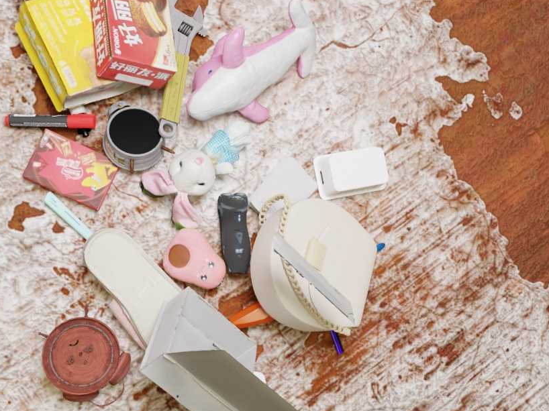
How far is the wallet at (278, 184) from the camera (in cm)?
107.8
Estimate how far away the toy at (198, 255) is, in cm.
102.9
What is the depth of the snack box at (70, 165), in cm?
101.4
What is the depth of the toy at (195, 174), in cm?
101.4
